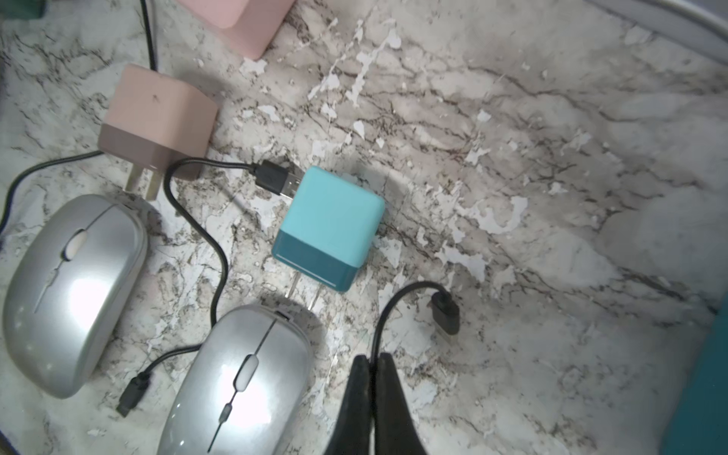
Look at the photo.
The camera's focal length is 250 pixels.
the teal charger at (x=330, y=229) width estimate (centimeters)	4.1
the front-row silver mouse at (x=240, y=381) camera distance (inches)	4.8
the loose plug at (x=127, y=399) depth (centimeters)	14.5
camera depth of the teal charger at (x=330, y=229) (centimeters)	11.5
